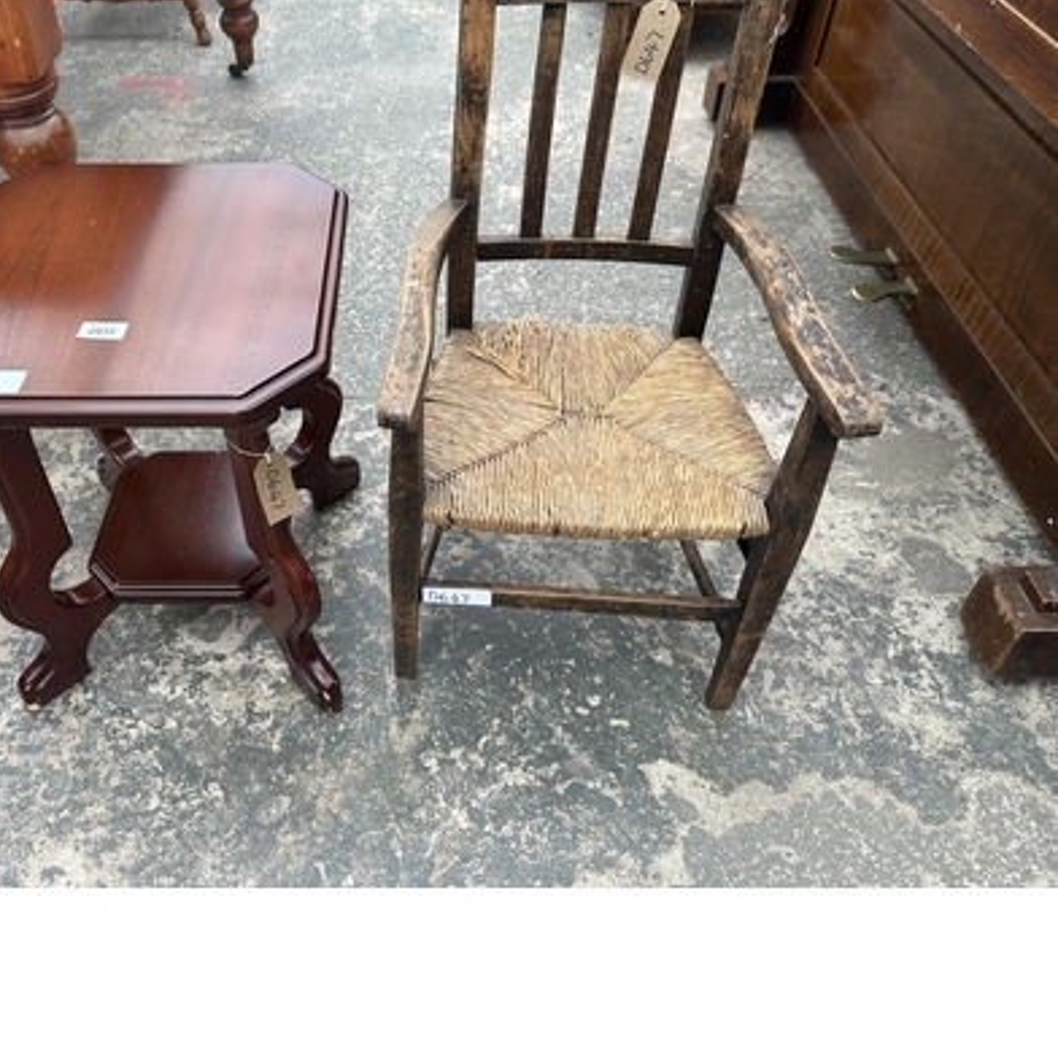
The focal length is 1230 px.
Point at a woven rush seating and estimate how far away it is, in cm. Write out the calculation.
Location: (589, 435)
Edge pixels: (427, 411), (773, 465)
Size in pixels = √((773 - 427)² + (465 - 411)²) = 350 px
Physical size ≈ 34.7 cm
Distance = focal length × physical size / size in pixels = 1230 × 34.7 / 350 = 121.9 cm
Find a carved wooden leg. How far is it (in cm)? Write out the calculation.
Location: (775, 554)
Edge pixels: (719, 708), (821, 419)
Size in pixels = √((821 - 719)² + (708 - 419)²) = 306 px
Physical size ≈ 28.1 cm
Distance = focal length × physical size / size in pixels = 1230 × 28.1 / 306 = 113.0 cm
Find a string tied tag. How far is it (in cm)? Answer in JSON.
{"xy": [657, 31], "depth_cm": 118.7}
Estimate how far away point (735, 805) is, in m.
1.27
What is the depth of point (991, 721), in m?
1.33
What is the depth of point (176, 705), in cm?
137.2
